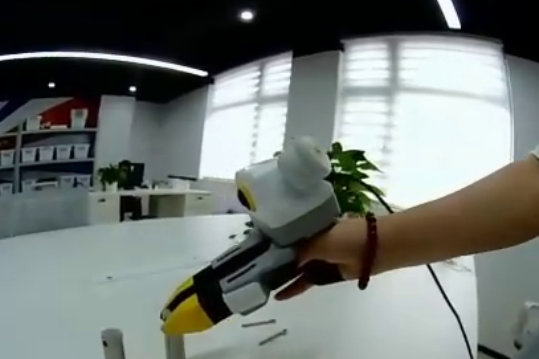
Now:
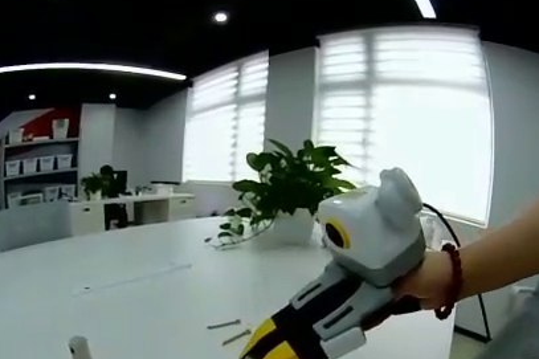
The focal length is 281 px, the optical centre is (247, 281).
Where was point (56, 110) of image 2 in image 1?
[75, 100]
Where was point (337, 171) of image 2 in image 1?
[364, 175]
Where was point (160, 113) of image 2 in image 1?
[180, 108]
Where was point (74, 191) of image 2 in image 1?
[90, 181]
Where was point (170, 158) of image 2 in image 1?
[188, 153]
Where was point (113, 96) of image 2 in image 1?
[133, 88]
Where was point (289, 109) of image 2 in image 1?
[311, 111]
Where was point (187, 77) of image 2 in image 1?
[208, 74]
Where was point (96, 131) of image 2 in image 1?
[114, 123]
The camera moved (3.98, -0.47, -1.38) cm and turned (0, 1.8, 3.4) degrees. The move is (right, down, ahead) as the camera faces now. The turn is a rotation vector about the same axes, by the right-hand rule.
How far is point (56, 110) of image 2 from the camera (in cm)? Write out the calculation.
Match in image 1: (75, 100)
Lens distortion: too large to triangulate
Estimated depth ≈ 372.5 cm
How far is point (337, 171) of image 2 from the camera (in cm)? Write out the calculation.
Match in image 1: (364, 175)
Lens distortion: too large to triangulate
Estimated depth ≈ 83.3 cm
